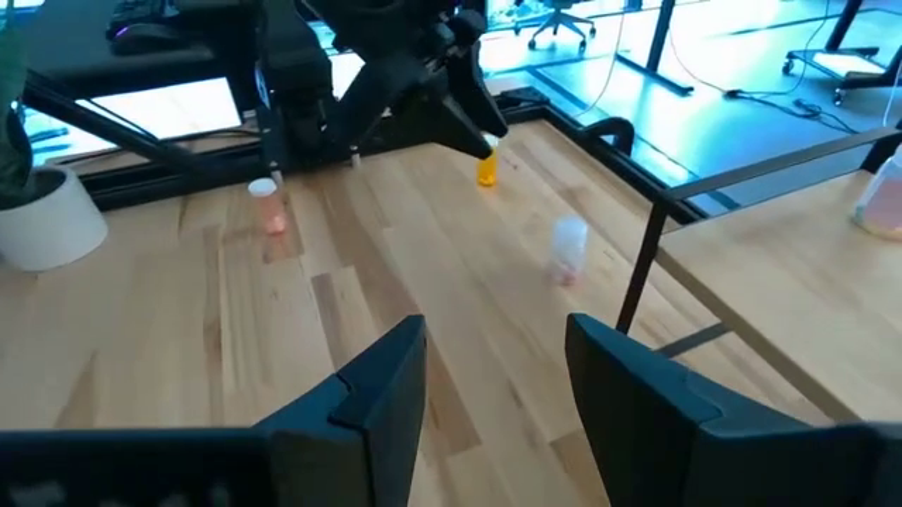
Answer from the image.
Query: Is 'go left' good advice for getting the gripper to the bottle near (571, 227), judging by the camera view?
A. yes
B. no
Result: B. no
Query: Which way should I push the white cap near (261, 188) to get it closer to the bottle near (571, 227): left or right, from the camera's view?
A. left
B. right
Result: B. right
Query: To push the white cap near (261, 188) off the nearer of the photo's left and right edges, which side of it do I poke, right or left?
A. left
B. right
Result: B. right
